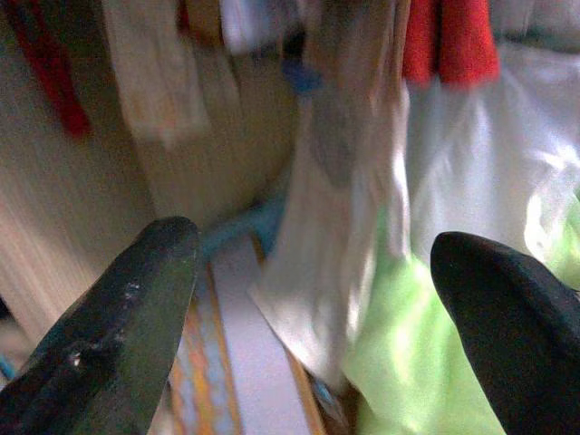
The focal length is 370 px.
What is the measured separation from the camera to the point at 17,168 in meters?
0.33

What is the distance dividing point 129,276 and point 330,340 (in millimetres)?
445

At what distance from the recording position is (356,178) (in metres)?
0.42

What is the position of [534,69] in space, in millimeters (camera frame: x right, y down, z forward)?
(203, -124, 309)

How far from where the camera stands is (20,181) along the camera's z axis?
336mm

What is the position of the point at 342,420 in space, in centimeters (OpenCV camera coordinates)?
(5.9, 24.4, 44.2)

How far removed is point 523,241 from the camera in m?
0.32

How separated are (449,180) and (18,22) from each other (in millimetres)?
425

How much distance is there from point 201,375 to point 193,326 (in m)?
0.09

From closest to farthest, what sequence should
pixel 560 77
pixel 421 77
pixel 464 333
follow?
1. pixel 464 333
2. pixel 421 77
3. pixel 560 77

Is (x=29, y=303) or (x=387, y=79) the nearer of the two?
(x=387, y=79)

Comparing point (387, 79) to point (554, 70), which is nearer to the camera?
point (387, 79)

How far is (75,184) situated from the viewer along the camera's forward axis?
0.42 meters

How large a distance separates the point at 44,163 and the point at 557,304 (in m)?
0.43

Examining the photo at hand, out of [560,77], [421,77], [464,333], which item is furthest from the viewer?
[560,77]

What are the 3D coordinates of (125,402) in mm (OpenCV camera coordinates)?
(-28, 31, 61)

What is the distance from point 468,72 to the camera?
0.19 meters

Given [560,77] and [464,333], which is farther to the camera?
[560,77]

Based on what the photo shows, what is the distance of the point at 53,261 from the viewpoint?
1.221 feet

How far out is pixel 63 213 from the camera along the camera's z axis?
395mm

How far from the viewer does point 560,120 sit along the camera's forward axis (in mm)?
294

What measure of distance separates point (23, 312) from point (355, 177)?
0.36m

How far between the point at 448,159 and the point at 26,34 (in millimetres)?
414
